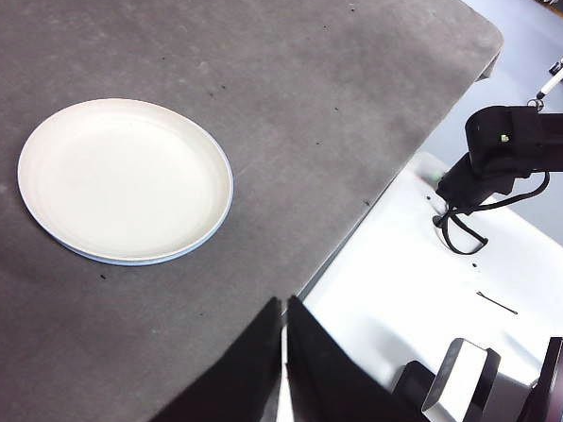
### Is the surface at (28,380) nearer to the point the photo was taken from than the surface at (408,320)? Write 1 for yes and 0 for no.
1

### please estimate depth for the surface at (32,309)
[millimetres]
Around 379 millimeters.

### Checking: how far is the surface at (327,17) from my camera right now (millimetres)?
The depth is 741 millimeters.

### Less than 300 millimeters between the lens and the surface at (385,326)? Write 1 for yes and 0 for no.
0

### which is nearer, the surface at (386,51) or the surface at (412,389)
Pretty sure it's the surface at (412,389).

